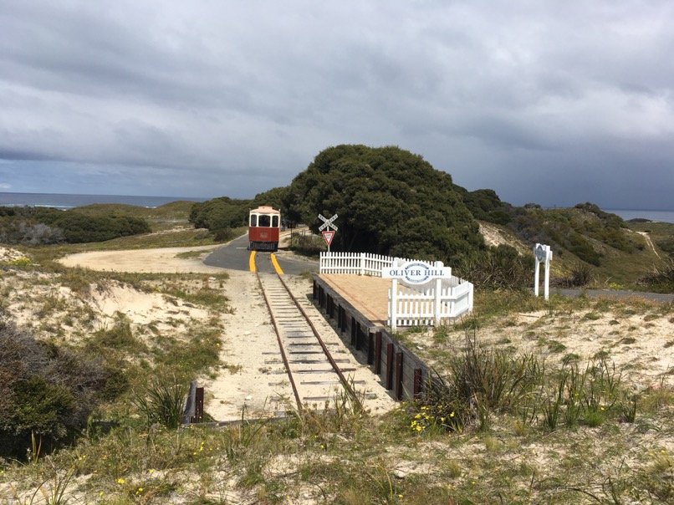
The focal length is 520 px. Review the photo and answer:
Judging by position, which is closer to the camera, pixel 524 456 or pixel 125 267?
pixel 524 456

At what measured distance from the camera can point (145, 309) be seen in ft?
46.2

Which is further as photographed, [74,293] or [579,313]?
[74,293]

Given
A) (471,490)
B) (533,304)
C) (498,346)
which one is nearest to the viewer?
(471,490)

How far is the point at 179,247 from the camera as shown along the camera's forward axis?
37125mm

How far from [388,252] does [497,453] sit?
91.3 feet

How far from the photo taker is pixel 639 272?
43594 millimetres

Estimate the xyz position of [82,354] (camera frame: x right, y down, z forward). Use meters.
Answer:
(-4.76, 1.92, 9.70)

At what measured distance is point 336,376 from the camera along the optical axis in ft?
34.6

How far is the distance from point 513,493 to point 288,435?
2.71m

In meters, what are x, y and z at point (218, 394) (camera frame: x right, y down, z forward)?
(-2.17, 2.59, 9.50)

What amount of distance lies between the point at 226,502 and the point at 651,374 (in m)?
6.23

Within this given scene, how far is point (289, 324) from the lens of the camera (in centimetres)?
1507

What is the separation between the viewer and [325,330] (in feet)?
48.0

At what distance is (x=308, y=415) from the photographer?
21.3ft

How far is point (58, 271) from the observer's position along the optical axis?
48.0 feet

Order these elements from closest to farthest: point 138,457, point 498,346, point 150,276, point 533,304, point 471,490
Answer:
point 471,490 → point 138,457 → point 498,346 → point 533,304 → point 150,276

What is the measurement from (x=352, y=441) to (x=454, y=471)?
1422mm

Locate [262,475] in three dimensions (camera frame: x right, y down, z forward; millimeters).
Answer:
(-696, 2073, 4828)

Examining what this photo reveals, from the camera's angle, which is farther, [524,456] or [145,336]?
[145,336]

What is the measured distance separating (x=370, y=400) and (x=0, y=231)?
52565mm

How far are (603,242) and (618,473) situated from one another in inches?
2427

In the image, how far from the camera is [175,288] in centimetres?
1864
